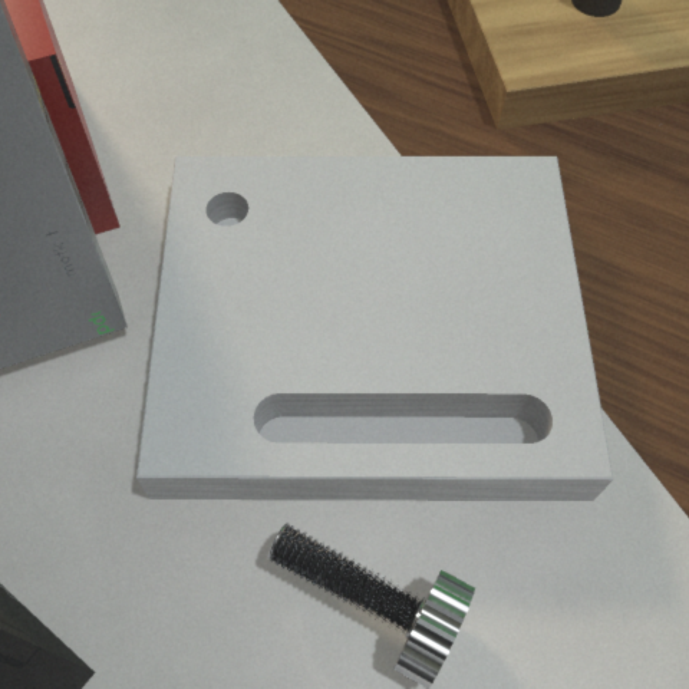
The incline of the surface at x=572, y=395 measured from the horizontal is 0 deg.
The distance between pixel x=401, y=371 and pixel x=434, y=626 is 7.6 cm.
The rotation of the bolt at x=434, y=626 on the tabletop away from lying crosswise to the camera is 28 deg.
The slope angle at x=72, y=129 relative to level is 90 deg.
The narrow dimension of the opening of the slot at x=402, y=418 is 1.6 cm.
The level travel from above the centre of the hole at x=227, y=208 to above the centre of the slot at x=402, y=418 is 9.5 cm.
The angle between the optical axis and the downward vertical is 28 deg.
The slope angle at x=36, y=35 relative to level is 0 deg.
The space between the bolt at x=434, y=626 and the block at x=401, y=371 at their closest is 1.1 cm.
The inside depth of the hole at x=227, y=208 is 1.5 cm.
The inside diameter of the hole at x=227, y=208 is 1.5 cm.
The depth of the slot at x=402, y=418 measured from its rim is 1.8 cm.
